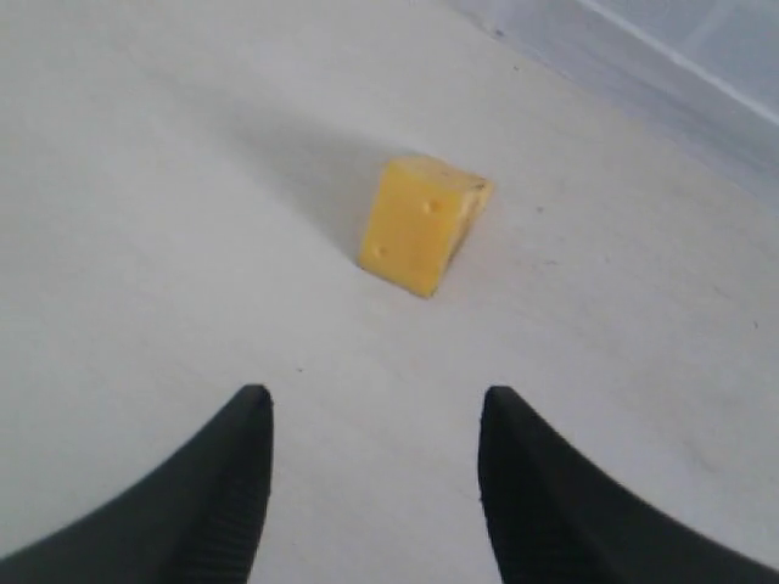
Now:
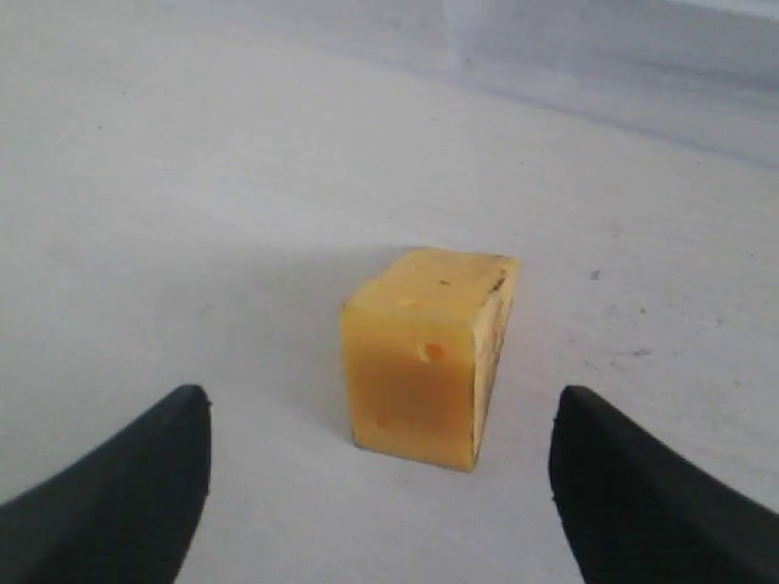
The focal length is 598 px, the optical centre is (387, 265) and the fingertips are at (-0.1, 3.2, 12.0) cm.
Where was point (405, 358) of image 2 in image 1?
[414, 207]
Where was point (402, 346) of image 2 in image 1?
[415, 198]
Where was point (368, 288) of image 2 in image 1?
[401, 157]
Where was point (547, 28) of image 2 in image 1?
[565, 27]
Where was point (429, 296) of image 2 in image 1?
[436, 176]
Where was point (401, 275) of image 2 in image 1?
[417, 161]
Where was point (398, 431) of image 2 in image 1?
[390, 259]
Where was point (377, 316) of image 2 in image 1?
[406, 174]
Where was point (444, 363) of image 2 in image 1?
[438, 215]
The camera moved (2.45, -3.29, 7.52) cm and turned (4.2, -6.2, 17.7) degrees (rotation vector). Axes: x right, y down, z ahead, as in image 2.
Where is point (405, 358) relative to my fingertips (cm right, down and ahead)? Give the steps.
In image 1: (414, 207)
Lens distortion: small
With the camera's turn undone = (414, 207) rotated by (-4.2, 6.2, -17.7) degrees = (466, 235)
Shift in y = 235 - 358 = -123 px
Pixels from centre = 235 - 265 = -30 px
Depth = (focal length * move down - pixels from centre * move ahead) / shift = (598 * (-3.29) - (-30) * 7.52) / (-123) = (-1967.42 - (-225.6)) / (-123) = -1741.82 / (-123) = 14.2 cm
Right of the camera = (x - centre x) * depth / focal length = (405 - 387) * 14.2 / 598 = 0.4 cm
Down from the camera = (y - centre y) * depth / focal length = (358 - 265) * 14.2 / 598 = 2.2 cm
Offset = (right, down, depth) - fingertips = (0.4, 2.2, 14.2) - (-0.1, 3.2, 12.0) = (0.5, -1.0, 2.2) cm
Is that point where the fingertips would close? no
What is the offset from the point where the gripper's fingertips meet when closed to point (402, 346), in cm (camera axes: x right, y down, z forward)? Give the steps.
In image 1: (415, 198)
Lens distortion: small
With the camera's turn undone = (415, 198) rotated by (-4.2, 6.2, -17.7) degrees = (464, 226)
Shift in y = 226 - 346 = -120 px
Pixels from centre = 226 - 265 = -39 px
Depth = (focal length * move down - pixels from centre * move ahead) / shift = (598 * (-3.29) - (-39) * 7.52) / (-120) = (-1967.42 - (-293.28)) / (-120) = -1674.14 / (-120) = 14.0 cm
Right of the camera = (x - centre x) * depth / focal length = (402 - 387) * 14.0 / 598 = 0.4 cm
Down from the camera = (y - centre y) * depth / focal length = (346 - 265) * 14.0 / 598 = 1.9 cm
Offset = (right, down, depth) - fingertips = (0.4, 1.9, 14.0) - (-0.1, 3.2, 12.0) = (0.5, -1.3, 2.0) cm
Is that point where the fingertips would close? no
